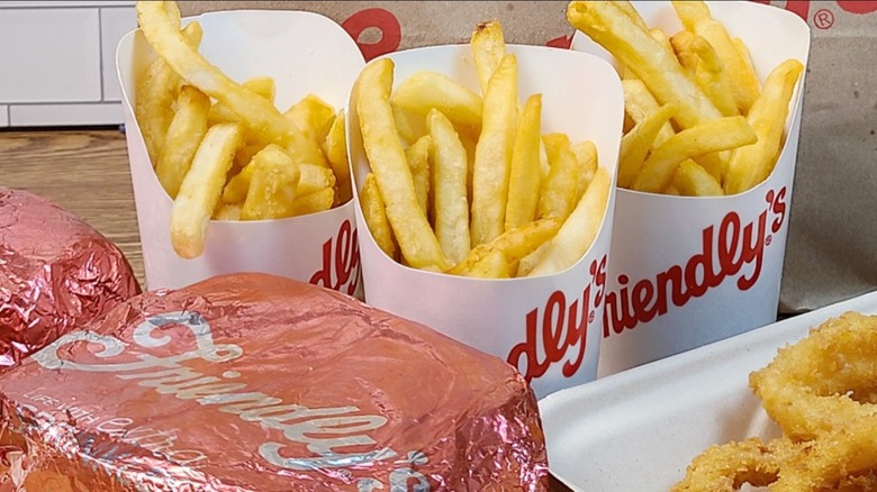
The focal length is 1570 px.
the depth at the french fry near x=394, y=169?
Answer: 56.2 cm
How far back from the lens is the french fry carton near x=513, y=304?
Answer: 53.5 cm
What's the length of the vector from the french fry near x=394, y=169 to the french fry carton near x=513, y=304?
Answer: 6.9 cm
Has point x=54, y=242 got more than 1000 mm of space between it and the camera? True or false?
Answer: false
